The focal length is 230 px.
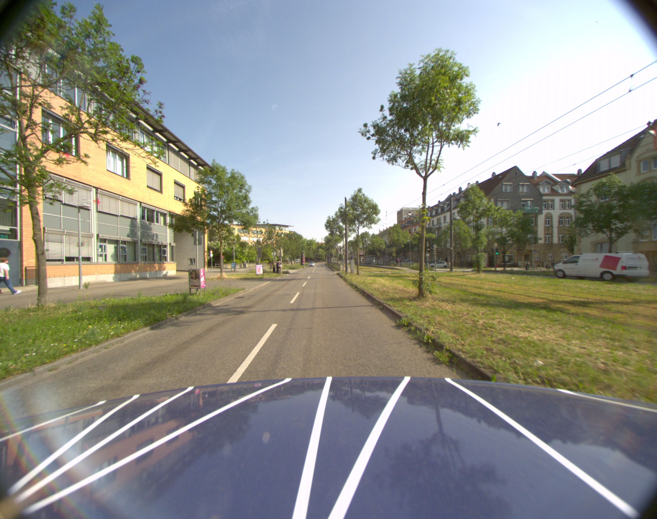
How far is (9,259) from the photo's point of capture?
1134 cm

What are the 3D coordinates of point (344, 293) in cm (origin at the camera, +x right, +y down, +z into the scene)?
(70, 157, 1138)

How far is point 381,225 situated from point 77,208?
953 inches

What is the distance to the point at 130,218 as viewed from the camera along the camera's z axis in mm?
18801

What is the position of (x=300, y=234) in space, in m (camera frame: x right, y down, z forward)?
(-8.48, -8.23, 68.15)

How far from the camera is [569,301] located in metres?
8.33

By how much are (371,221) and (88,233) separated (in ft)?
66.1

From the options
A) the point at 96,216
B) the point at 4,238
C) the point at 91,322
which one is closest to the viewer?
the point at 91,322

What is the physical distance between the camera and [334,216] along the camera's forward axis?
32.8 metres

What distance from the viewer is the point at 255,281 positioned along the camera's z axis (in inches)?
759

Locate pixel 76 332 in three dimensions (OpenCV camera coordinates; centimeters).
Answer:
(-544, 151, 495)

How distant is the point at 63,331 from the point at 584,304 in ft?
49.1

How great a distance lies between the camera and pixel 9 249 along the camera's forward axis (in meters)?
11.3

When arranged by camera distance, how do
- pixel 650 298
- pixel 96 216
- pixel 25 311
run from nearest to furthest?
pixel 25 311, pixel 650 298, pixel 96 216

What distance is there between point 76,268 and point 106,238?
9.16ft

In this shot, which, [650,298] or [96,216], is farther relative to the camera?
[96,216]

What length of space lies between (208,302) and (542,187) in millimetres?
65085

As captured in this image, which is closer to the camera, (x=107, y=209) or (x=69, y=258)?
(x=69, y=258)

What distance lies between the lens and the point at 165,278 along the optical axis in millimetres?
20600

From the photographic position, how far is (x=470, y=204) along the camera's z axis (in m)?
21.9

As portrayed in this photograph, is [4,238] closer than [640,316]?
No

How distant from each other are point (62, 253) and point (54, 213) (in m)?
2.29

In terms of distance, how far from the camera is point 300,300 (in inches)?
394
